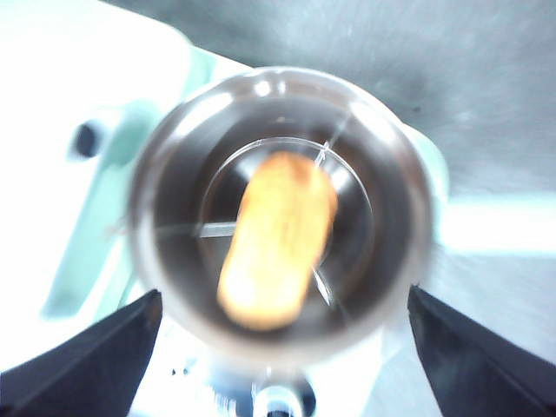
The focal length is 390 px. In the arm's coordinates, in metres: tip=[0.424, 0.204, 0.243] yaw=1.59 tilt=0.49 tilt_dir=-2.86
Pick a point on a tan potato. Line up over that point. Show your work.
Tan potato: pixel (275, 241)
Going straight down, the gripper lands at: (306, 280)
Error right in the picture ≈ -0.015 m
Error up in the picture ≈ 0.020 m
Picture right, in the arm's axes = (cos(yaw), sin(yaw)) = (cos(1.59), sin(1.59)) = (-0.019, 1.000)
Picture up, in the arm's axes = (-sin(yaw), cos(yaw)) = (-1.000, -0.019)
Move = error right * picture right + error up * picture up = -0.015 * (-0.019, 1.000) + 0.020 * (-1.000, -0.019) = (-0.020, -0.015) m
Goal = tip + move = (0.424, 0.204) + (-0.020, -0.015) = (0.404, 0.189) m
Distance to move = sqrt((-0.020)^2 + (-0.015)^2) = 0.025 m
Lined up before moving (within 0.02 m)? 0.025 >= 0.02, so no
